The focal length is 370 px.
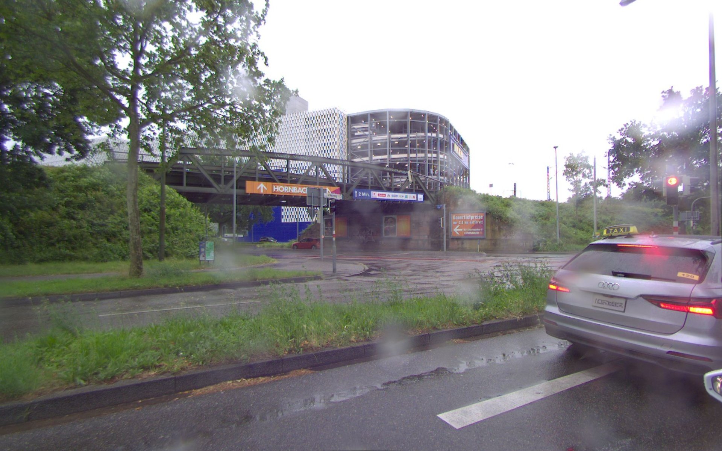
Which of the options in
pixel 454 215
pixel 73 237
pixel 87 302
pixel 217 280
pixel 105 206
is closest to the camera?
pixel 87 302

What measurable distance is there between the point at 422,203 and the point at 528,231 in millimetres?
11961

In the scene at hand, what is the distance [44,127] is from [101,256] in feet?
23.1

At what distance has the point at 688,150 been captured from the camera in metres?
48.1

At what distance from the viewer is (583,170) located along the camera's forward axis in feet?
152

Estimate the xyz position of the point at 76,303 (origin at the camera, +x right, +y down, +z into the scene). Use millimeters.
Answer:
(-7271, 1822, 9370)

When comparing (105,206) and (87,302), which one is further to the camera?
(105,206)

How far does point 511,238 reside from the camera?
3869cm

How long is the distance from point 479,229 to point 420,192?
744 centimetres

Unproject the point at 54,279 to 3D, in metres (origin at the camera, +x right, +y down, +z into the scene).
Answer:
(-9.66, 1.53, 11.57)

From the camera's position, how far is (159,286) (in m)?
10.4

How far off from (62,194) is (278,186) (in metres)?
15.2

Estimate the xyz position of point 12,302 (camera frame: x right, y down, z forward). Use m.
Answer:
(-8.24, 1.67, 8.68)

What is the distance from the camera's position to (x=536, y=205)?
4573 centimetres

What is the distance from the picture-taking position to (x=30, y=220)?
66.3ft

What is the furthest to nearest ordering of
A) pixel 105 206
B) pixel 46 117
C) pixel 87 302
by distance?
1. pixel 105 206
2. pixel 46 117
3. pixel 87 302

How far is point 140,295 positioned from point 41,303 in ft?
6.80

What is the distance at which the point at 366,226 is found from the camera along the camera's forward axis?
4572 centimetres

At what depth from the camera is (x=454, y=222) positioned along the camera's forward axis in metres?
41.0

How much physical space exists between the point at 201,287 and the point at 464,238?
110 feet

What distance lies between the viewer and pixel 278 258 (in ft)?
69.8

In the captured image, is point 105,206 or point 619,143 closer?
point 105,206

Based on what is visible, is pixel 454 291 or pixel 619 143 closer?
pixel 454 291
